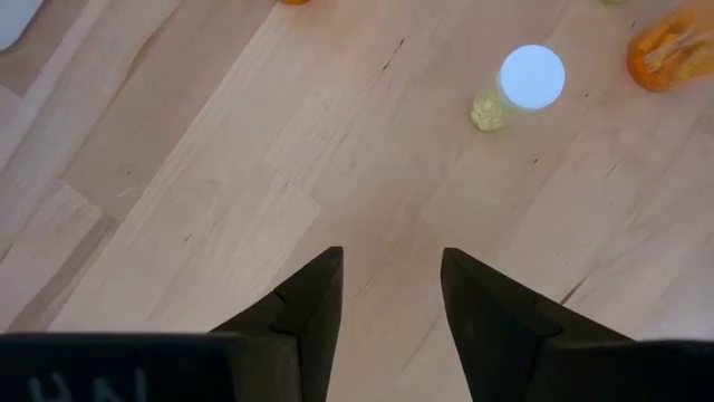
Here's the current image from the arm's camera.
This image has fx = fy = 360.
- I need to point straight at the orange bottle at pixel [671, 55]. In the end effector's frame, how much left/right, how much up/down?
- Right: 0.158 m; up: 0.065 m.
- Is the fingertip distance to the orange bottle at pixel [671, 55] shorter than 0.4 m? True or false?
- True.
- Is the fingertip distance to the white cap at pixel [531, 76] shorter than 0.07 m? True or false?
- False.
